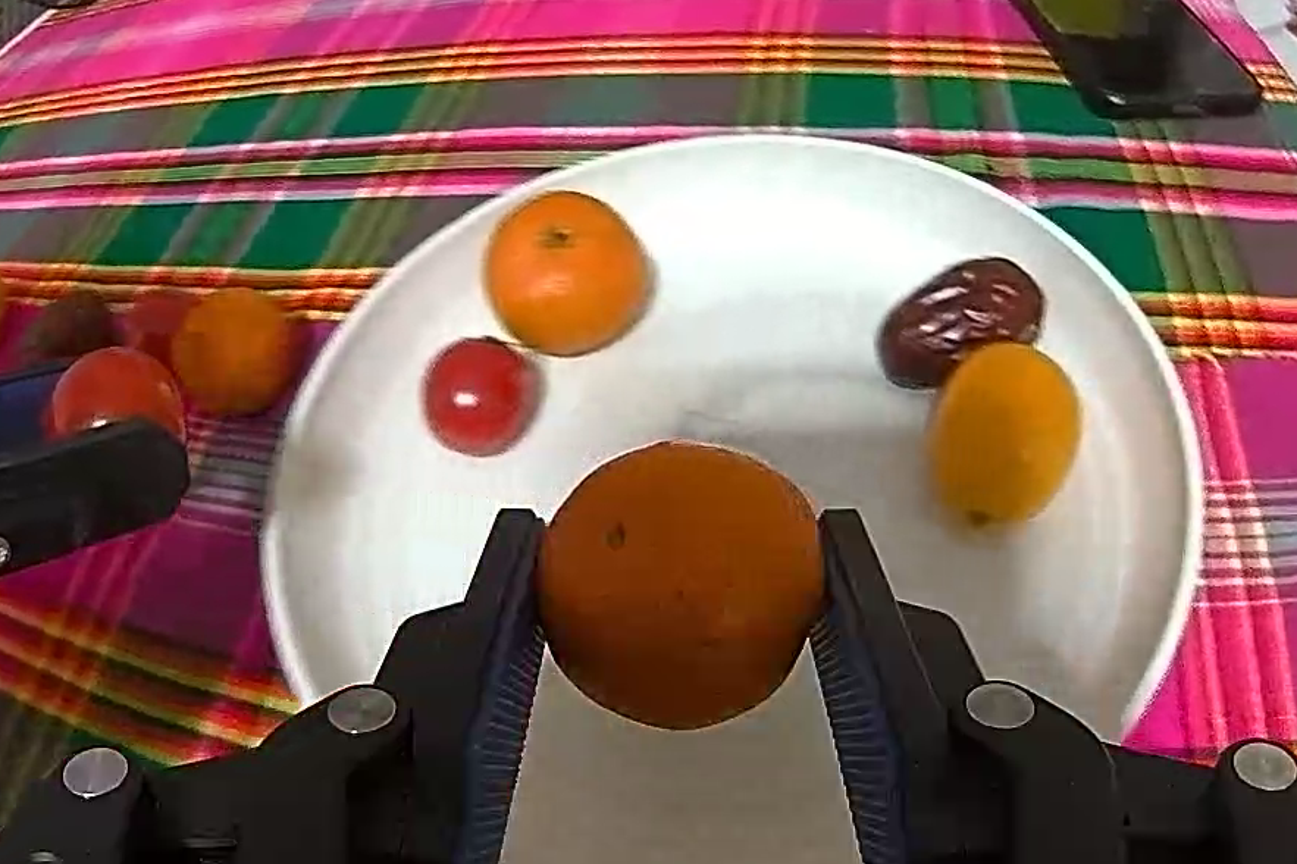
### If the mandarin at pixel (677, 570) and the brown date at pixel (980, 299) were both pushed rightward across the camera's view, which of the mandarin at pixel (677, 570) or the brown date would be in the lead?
The brown date.

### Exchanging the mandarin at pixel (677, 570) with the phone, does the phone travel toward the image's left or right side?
Left.

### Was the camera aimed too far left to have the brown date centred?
Yes.

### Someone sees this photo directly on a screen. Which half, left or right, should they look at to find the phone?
Right.

